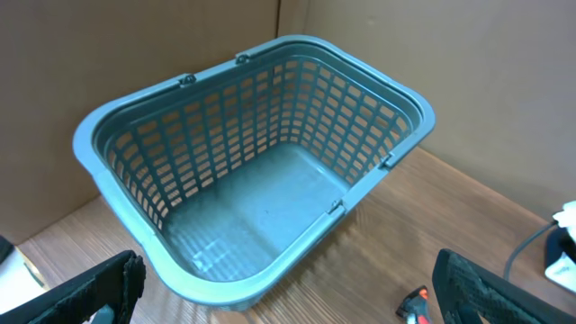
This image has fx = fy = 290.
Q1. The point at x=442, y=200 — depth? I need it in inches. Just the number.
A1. 27.2

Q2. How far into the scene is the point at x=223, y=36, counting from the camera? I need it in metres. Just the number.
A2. 0.630

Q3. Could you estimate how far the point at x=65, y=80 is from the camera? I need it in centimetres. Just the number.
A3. 42.3

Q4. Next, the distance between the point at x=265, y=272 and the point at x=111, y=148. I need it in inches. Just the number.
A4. 10.4

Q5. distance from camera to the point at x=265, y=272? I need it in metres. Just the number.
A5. 0.252

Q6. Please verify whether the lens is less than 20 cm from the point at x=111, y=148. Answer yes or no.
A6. No

